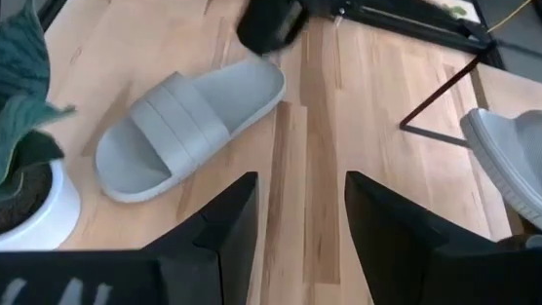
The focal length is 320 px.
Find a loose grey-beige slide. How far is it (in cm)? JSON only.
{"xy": [184, 125], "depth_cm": 33.0}
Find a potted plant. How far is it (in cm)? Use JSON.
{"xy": [6, 139], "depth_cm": 14.8}
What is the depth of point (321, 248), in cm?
35.9
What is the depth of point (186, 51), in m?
0.457
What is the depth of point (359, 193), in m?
0.089
